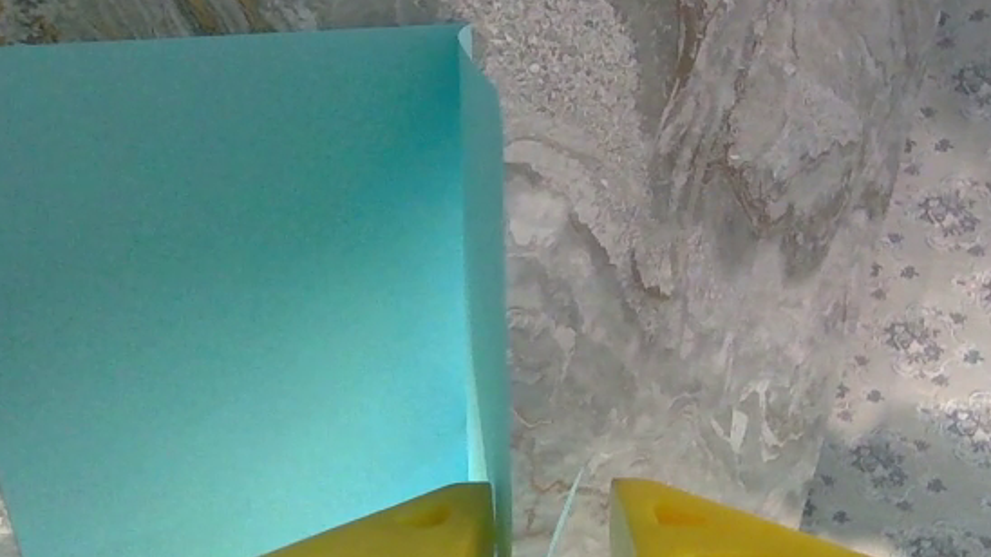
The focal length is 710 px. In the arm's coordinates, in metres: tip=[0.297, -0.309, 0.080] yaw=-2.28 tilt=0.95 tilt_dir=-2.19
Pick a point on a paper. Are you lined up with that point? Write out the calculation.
Paper: pixel (228, 245)
Spot straight below the gripper: (271, 376)
Error right in the picture ≈ -0.003 m
Error up in the picture ≈ 0.026 m
Picture right, in the arm's axes = (cos(yaw), sin(yaw)) = (cos(-2.28), sin(-2.28)) = (-0.651, -0.759)
Picture up, in the arm's axes = (-sin(yaw), cos(yaw)) = (0.759, -0.651)
Move = error right × picture right + error up × picture up = -0.003 × (-0.651, -0.759) + 0.026 × (0.759, -0.651) = (0.022, -0.015) m
Target = tip + move = (0.297, -0.309) + (0.022, -0.015) = (0.319, -0.324) m
Distance to move = √(0.022² + (-0.015)²) = 0.027 m
Lined up (within 0.02 m)? 0.027 ≥ 0.02, so no
